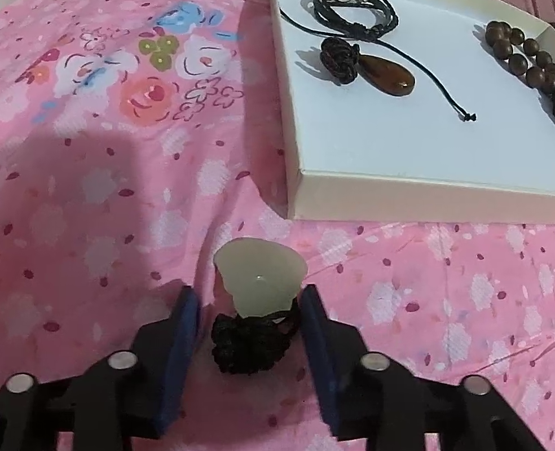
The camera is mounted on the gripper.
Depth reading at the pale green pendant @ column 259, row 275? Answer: Around 12.4 cm.
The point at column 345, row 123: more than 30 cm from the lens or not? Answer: No.
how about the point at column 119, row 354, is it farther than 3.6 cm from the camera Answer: Yes.
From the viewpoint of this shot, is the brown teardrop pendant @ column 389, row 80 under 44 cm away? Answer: Yes.
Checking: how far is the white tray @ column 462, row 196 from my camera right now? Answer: Around 13.0 cm.
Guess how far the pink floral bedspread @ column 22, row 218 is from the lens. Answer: Around 10.8 cm.
